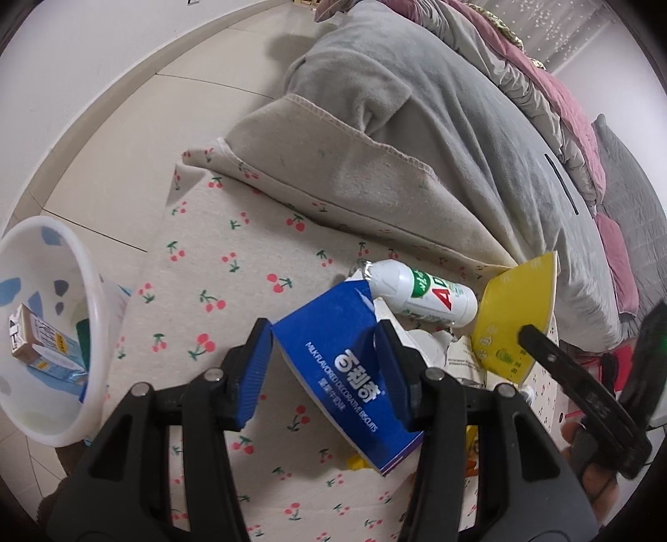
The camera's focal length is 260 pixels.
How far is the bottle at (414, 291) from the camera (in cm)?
17.7
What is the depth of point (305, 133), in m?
0.134
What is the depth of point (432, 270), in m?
0.219
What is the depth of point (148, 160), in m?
0.468
